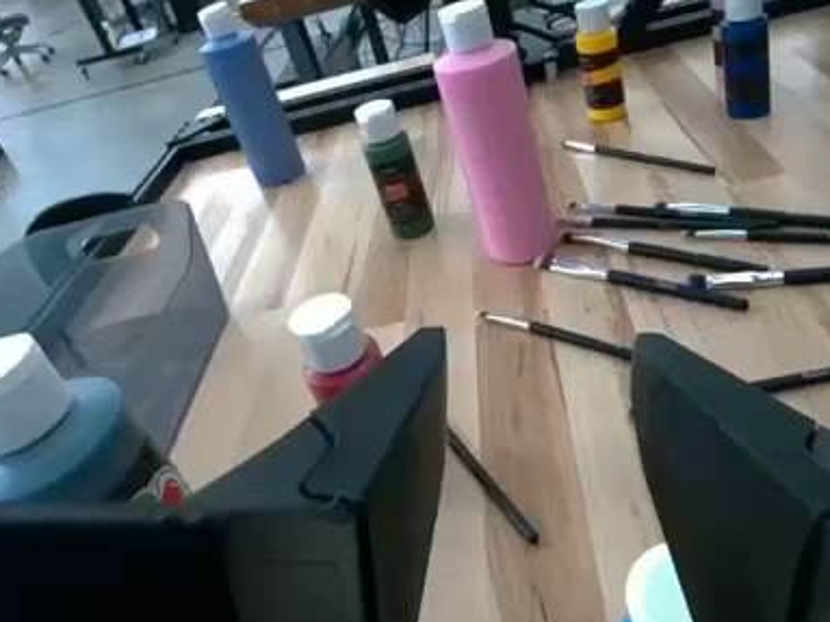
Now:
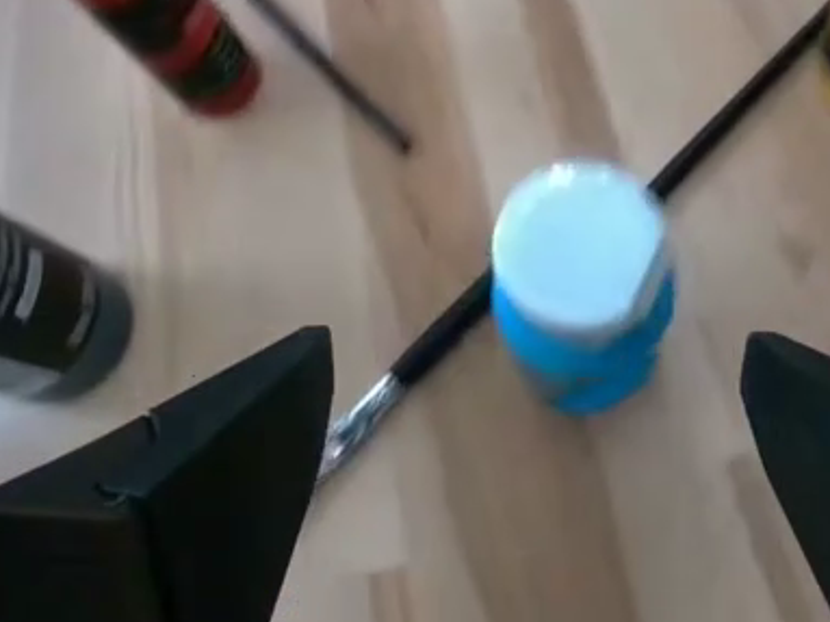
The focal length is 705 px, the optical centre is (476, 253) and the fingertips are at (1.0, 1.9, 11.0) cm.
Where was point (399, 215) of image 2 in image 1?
[524, 598]
